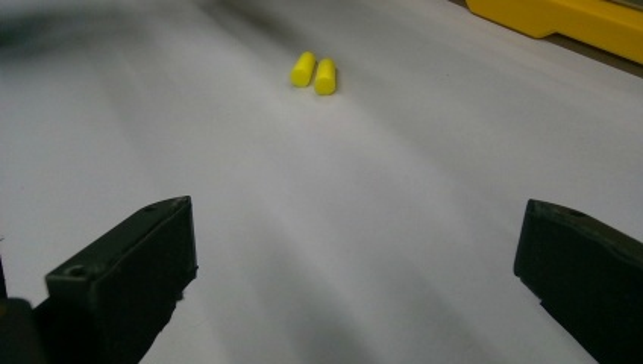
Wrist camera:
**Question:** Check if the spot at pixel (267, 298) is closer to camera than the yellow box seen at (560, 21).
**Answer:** Yes

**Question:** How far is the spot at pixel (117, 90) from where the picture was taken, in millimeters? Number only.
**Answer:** 228

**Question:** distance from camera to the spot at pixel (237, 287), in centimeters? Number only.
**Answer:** 13.7

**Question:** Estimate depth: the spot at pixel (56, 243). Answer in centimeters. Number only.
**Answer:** 16.2

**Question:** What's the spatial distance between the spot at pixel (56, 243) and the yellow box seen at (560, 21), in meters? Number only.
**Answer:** 0.296

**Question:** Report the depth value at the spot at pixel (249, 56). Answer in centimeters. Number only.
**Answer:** 22.9

